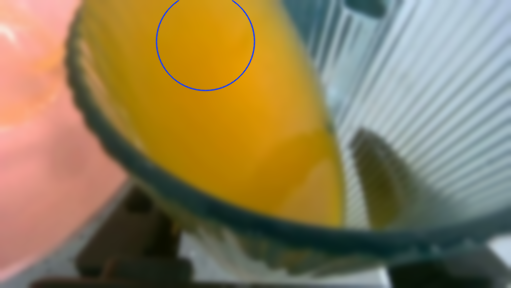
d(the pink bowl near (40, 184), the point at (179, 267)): 0.081 m
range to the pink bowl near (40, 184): 0.104 m
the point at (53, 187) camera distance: 0.103 m
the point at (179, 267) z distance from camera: 0.063 m
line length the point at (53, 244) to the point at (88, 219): 0.011 m
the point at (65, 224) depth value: 0.085 m
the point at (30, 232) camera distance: 0.083 m
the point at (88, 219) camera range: 0.086 m
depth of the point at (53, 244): 0.078 m
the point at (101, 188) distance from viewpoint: 0.097 m
